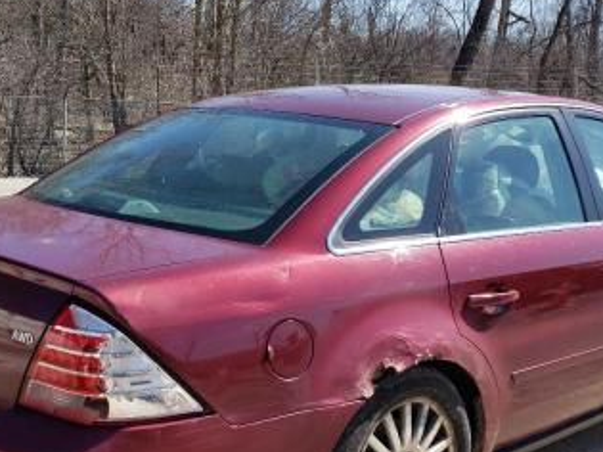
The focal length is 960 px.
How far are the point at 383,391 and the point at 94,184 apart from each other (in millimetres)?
1397

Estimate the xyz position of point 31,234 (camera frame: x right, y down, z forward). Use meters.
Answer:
(-0.82, 0.03, 3.02)

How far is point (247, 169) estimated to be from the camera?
3.44m

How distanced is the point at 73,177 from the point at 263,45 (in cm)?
2190

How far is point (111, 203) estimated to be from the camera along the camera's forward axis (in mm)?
3419

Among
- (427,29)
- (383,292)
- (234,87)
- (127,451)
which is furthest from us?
(427,29)

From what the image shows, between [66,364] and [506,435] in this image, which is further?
[506,435]

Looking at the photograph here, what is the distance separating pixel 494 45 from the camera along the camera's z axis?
31267 millimetres

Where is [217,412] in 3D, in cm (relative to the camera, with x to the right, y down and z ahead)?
(-23, 51, 263)

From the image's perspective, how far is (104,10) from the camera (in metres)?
24.7

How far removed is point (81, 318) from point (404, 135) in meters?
1.41

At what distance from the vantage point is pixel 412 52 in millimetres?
33060

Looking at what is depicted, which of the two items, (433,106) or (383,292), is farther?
(433,106)

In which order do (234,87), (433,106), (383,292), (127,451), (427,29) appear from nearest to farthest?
(127,451) < (383,292) < (433,106) < (234,87) < (427,29)

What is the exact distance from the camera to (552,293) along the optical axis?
142 inches

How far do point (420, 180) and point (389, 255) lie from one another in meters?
0.39

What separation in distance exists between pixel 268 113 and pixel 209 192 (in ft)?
1.89

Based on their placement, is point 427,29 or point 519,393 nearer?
point 519,393

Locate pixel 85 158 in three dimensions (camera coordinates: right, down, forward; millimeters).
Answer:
(-900, -281, 4138)

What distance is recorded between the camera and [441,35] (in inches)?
1381

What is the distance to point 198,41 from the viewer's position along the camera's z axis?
24.0 metres

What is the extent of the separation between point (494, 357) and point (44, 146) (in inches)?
696

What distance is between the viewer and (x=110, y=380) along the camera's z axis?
8.25ft
